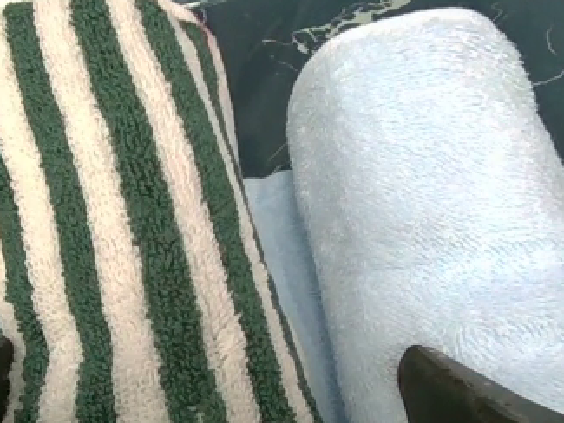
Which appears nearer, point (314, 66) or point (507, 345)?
point (507, 345)

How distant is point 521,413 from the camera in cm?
10.4

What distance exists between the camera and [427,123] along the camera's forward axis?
0.175m

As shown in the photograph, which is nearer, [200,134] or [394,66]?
[200,134]

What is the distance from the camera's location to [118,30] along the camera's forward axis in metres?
0.167

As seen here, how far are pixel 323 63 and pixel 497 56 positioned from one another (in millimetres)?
45

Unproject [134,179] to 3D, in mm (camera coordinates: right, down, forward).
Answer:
(-32, -7, 147)

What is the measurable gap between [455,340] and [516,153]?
0.170 feet

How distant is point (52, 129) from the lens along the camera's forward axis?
0.500ft

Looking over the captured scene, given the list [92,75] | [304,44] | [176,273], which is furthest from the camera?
[304,44]

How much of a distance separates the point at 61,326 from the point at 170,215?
0.033m

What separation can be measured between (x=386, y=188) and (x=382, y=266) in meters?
0.020

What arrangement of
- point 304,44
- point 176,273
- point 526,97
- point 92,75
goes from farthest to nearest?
point 304,44 > point 526,97 > point 92,75 > point 176,273

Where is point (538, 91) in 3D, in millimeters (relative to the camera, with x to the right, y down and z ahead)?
(93, -43, 263)

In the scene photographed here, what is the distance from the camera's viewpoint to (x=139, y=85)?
0.160 meters

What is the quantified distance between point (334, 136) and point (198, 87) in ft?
0.124

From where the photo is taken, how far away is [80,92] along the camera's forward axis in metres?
0.156

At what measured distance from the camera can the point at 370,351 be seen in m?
0.151

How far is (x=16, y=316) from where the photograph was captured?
13.8 cm

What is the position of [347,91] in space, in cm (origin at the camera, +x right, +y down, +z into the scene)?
(1.7, -3.2, 18.6)

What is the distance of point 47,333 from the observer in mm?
133

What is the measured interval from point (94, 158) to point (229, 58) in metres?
0.078
